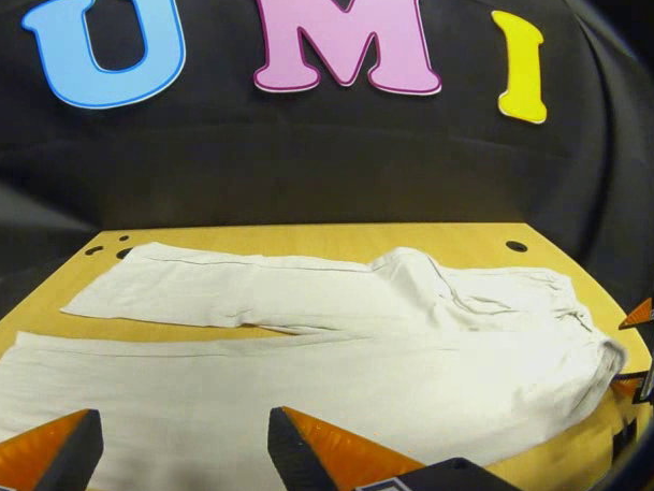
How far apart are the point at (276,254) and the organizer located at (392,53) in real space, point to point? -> I'd need a view that shows the organizer, and this one doesn't.
